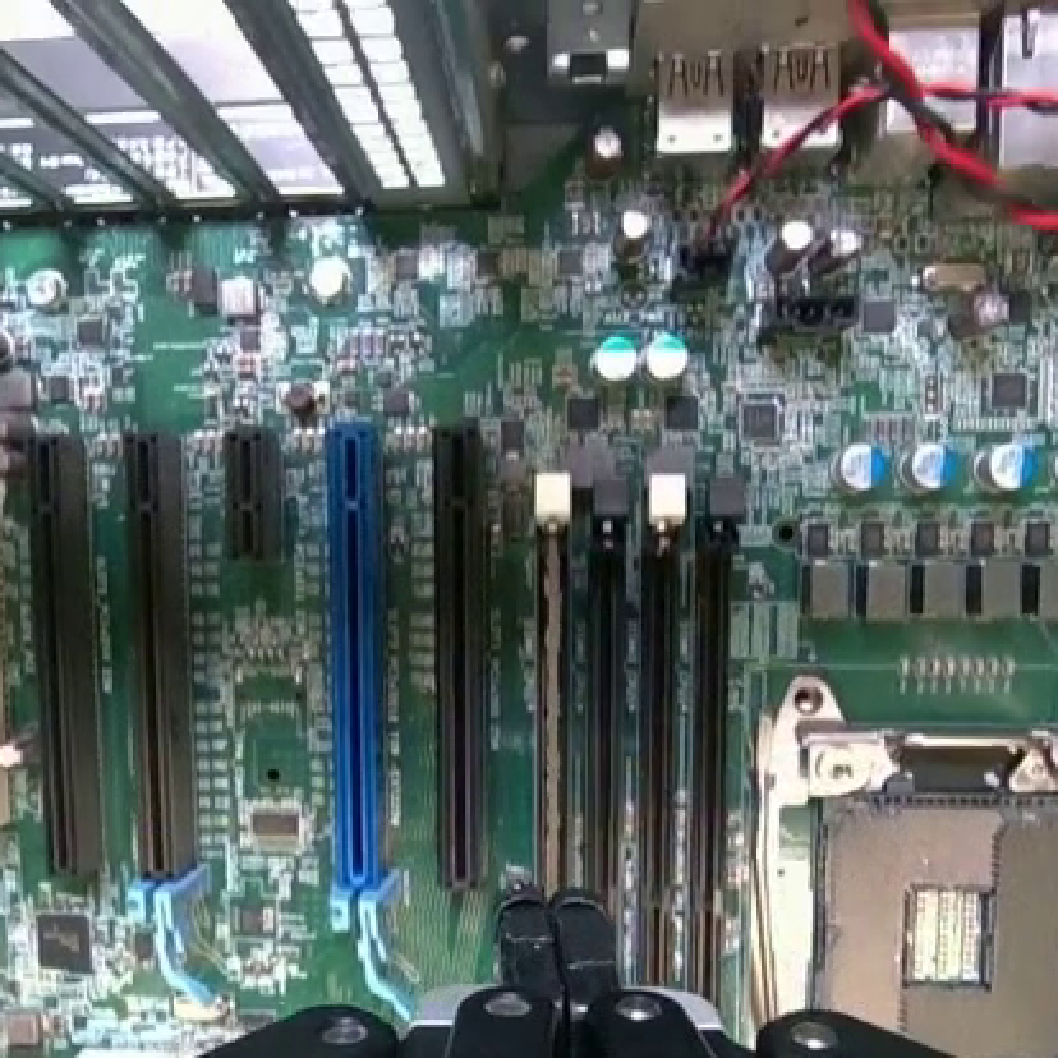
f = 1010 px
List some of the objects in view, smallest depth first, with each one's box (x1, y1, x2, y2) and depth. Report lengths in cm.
- cylindrical capacitor: [764, 220, 815, 279]; 17.8 cm
- cylindrical capacitor: [974, 442, 1035, 496]; 18.2 cm
- cylindrical capacitor: [897, 442, 958, 496]; 18.3 cm
- cylindrical capacitor: [831, 442, 889, 496]; 18.4 cm
- cylindrical capacitor: [641, 332, 690, 383]; 18.6 cm
- cylindrical capacitor: [590, 337, 639, 386]; 18.7 cm
- black PCIe slot: [687, 519, 733, 1004]; 18.9 cm
- black PCIe slot: [432, 422, 488, 889]; 19.0 cm
- black PCIe slot: [125, 434, 197, 879]; 19.5 cm
- black PCIe slot: [636, 534, 680, 984]; 19.6 cm
- black PCIe slot: [28, 434, 105, 877]; 20.3 cm

